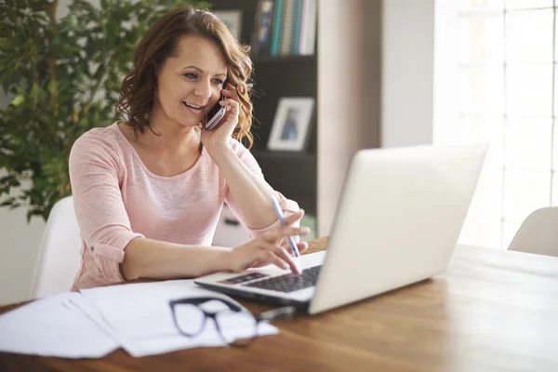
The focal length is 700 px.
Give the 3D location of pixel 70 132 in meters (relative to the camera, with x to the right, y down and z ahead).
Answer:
(-0.79, -0.20, 2.66)

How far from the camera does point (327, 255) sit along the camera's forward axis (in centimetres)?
104

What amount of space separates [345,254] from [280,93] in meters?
2.50

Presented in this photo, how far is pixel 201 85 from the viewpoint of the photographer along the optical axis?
71.4 inches

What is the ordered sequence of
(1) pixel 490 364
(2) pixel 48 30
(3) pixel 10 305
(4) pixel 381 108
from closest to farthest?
(1) pixel 490 364
(3) pixel 10 305
(2) pixel 48 30
(4) pixel 381 108

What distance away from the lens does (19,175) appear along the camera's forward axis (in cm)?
279

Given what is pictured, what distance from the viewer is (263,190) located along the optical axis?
5.82ft

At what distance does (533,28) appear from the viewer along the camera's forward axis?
9.48 ft

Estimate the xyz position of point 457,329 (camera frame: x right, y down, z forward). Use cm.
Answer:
(26, 21, 104)

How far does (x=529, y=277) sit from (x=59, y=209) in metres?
1.09

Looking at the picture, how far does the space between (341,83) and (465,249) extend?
1.56 meters

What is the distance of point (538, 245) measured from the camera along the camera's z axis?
182cm

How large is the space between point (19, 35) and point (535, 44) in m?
2.03

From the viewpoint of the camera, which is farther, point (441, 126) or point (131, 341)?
point (441, 126)

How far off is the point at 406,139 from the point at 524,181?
53cm

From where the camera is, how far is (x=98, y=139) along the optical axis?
67.9 inches

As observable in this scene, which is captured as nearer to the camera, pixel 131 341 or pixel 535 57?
pixel 131 341

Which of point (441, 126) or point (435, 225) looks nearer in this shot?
point (435, 225)

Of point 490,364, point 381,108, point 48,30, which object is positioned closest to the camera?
point 490,364

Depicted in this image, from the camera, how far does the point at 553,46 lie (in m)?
2.84

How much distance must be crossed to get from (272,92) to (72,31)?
113 cm

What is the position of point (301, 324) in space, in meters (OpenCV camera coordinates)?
(0.03, 0.21, 1.05)

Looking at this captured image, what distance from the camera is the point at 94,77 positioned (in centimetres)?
280
